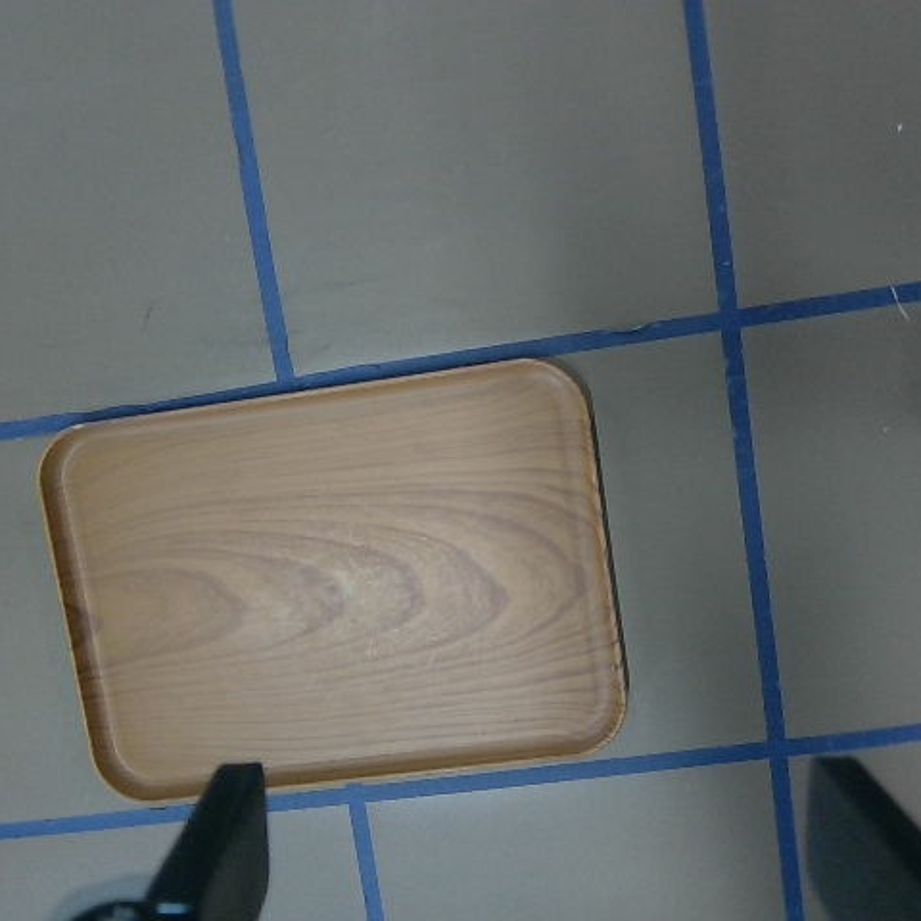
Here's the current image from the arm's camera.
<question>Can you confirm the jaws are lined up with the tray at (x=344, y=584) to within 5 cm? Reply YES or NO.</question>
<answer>NO</answer>
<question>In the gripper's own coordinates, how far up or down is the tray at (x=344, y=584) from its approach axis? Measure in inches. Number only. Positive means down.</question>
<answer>1.8</answer>
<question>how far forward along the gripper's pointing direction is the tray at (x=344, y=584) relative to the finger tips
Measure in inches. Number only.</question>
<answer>13.3</answer>
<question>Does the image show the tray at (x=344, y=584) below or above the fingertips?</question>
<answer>above</answer>
